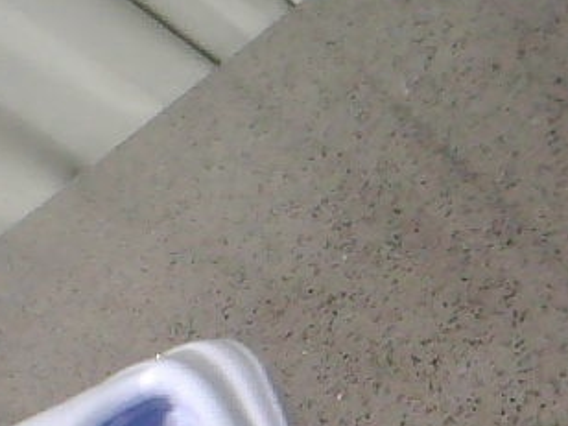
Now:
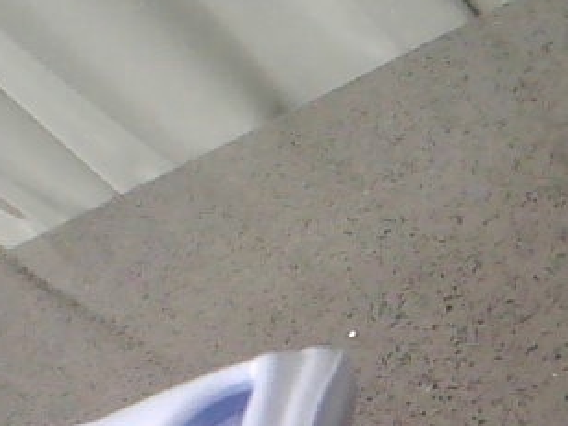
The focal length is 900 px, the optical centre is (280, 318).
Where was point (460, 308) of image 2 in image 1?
[234, 315]
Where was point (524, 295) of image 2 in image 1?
[276, 294]
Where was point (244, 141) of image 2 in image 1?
[49, 205]
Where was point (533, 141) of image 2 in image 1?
[270, 166]
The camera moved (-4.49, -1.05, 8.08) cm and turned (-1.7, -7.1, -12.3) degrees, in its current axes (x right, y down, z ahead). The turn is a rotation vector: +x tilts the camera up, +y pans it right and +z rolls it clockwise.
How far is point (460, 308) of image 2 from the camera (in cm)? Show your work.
Match in image 1: (234, 315)
Lens distortion: small
Corrected for the turn = (234, 315) rotated by (1.7, 7.1, 12.3) degrees = (349, 291)
Parallax in x = 349 - 460 = -111 px
Pixels from centre = 349 - 280 = 69 px
Depth = (focal length × move right - pixels from centre × move ahead) / parallax = (900 × (-4.49) - 69 × 8.08) / (-111) = (-4041 - 557.52) / (-111) = -4598.52 / (-111) = 41.4 cm
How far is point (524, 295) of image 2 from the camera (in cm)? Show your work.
Match in image 1: (276, 294)
Lens distortion: small
Corrected for the turn = (276, 294) rotated by (1.7, 7.1, 12.3) degrees = (395, 279)
Parallax in x = 395 - 524 = -129 px
Pixels from centre = 395 - 280 = 115 px
Depth = (focal length × move right - pixels from centre × move ahead) / parallax = (900 × (-4.49) - 115 × 8.08) / (-129) = (-4041 - 929.2) / (-129) = -4970.2 / (-129) = 38.5 cm
